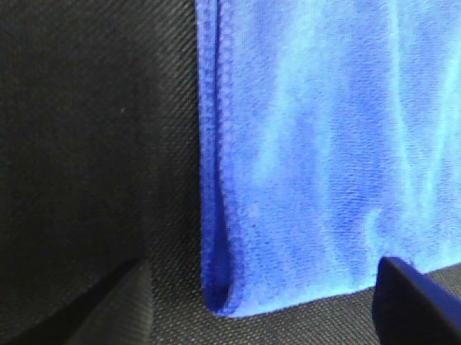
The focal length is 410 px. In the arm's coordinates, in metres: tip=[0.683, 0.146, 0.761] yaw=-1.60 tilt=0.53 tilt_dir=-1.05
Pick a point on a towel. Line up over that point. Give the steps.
Towel: at (364, 134)
Spot straight below the gripper: (232, 266)
Error right in the picture ≈ 0.066 m
Error up in the picture ≈ 0.047 m
Picture right, in the arm's axes = (cos(yaw), sin(yaw)) = (cos(-1.60), sin(-1.60)) = (-0.029, -1.000)
Picture up, in the arm's axes = (-sin(yaw), cos(yaw)) = (1.000, -0.029)
Move = error right × picture right + error up × picture up = 0.066 × (-0.029, -1.000) + 0.047 × (1.000, -0.029) = (0.045, -0.067) m
Goal = tip + move = (0.683, 0.146) + (0.045, -0.067) = (0.728, 0.079) m
Distance to move = √(0.045² + (-0.067)²) = 0.081 m
Lined up before the move (within 0.02 m)? 0.081 ≥ 0.02, so no
